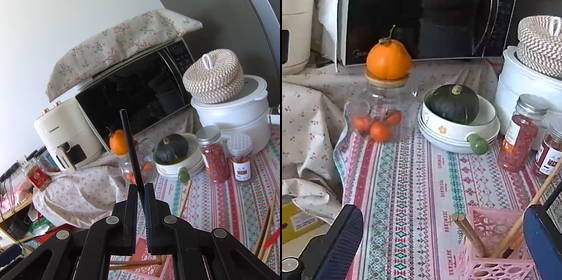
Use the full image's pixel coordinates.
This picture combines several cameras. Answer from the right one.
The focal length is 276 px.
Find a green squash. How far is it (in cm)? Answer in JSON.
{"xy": [457, 117], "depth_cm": 52.9}
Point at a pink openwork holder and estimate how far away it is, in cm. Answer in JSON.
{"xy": [493, 265], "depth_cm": 26.3}
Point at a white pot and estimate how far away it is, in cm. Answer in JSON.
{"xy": [543, 90], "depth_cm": 52.5}
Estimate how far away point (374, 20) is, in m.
0.52
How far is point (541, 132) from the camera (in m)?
0.55
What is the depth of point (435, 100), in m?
0.54
